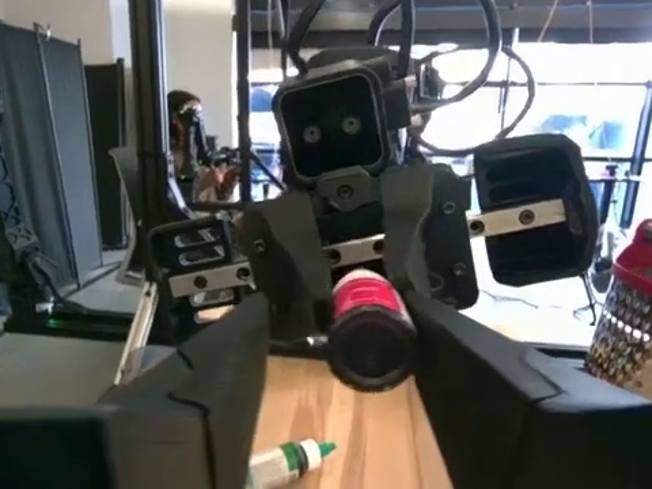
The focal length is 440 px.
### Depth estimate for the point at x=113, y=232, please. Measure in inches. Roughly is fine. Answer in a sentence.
From the lens, the point at x=113, y=232 is about 140 inches away.

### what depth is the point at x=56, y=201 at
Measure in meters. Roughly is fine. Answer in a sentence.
From the viewpoint of this photo, the point at x=56, y=201 is 2.98 meters away.

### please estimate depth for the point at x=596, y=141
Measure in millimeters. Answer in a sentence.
The distance from the camera to the point at x=596, y=141 is 3869 millimeters.

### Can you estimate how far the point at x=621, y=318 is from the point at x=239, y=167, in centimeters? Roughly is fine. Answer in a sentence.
A straight line from the point at x=239, y=167 to the point at x=621, y=318 would be 164 centimeters long.

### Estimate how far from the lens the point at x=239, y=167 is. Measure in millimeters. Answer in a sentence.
In this image, the depth of the point at x=239, y=167 is roughly 1934 millimeters.

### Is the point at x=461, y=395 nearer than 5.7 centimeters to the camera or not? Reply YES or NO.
NO

